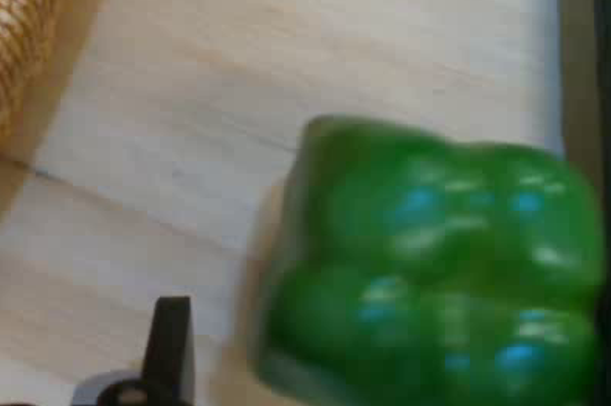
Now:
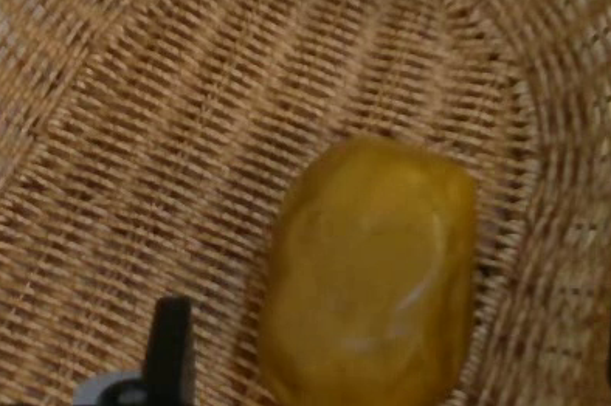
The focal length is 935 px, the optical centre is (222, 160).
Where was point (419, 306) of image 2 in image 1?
out of view
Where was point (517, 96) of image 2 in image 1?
out of view
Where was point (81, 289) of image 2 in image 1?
out of view
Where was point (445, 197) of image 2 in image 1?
out of view
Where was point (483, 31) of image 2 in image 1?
out of view
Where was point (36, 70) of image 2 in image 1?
out of view
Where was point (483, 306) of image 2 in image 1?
out of view
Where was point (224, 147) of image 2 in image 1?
out of view
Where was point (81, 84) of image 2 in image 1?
out of view
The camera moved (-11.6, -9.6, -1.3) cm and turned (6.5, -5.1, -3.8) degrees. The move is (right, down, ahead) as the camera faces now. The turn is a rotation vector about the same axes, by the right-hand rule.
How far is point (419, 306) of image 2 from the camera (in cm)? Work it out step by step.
Same point in image 1: out of view, so can't triangulate
Depth ≈ 25.1 cm
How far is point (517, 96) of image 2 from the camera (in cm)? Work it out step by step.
Same point in image 1: out of view, so can't triangulate
Depth ≈ 33.3 cm
